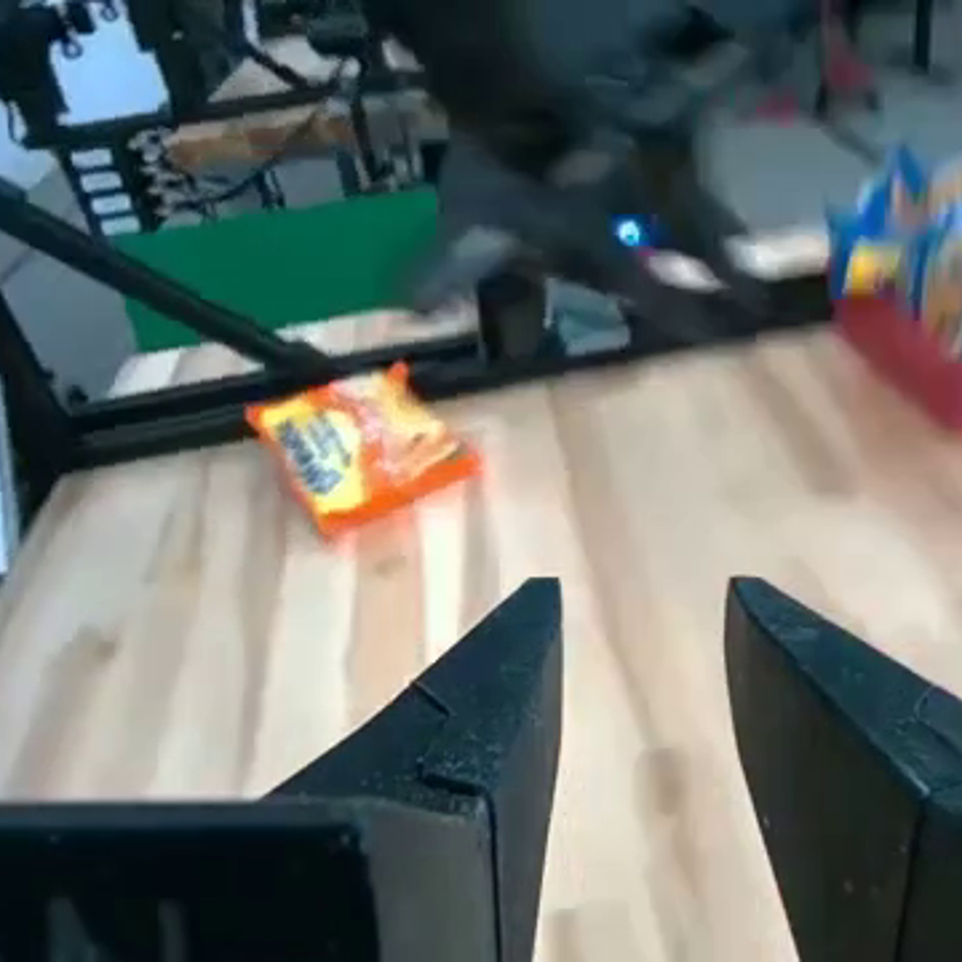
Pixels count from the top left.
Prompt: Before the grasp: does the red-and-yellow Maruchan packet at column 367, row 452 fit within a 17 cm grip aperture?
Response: yep

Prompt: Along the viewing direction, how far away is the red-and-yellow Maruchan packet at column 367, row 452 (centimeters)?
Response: 57.0 cm

